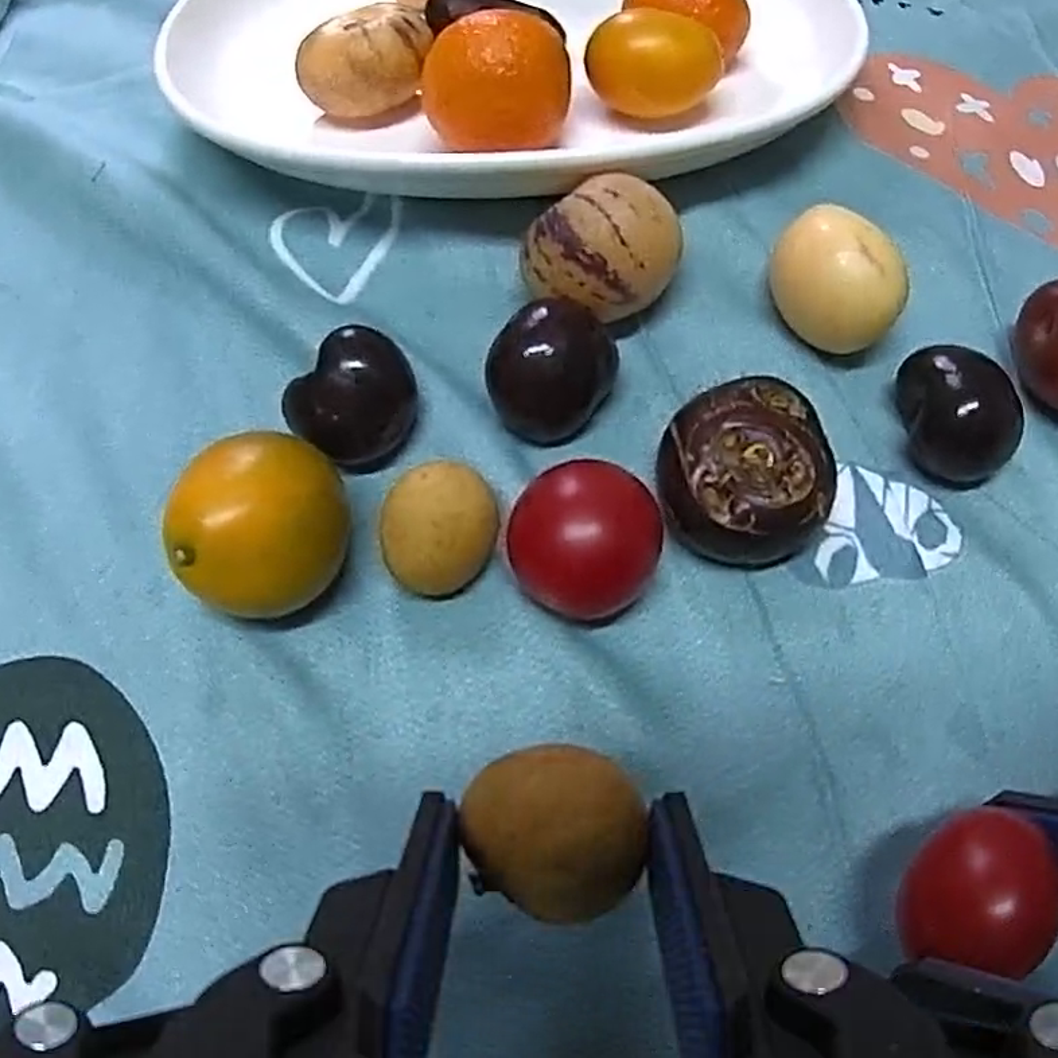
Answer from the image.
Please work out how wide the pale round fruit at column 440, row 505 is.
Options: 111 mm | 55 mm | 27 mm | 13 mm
27 mm
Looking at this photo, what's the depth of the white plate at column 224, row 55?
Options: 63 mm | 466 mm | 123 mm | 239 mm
239 mm
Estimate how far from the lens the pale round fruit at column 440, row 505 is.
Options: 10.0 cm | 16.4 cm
16.4 cm
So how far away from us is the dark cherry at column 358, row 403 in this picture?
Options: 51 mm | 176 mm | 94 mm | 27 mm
176 mm
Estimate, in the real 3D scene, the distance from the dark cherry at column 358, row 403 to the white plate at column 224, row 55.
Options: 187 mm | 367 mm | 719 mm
187 mm
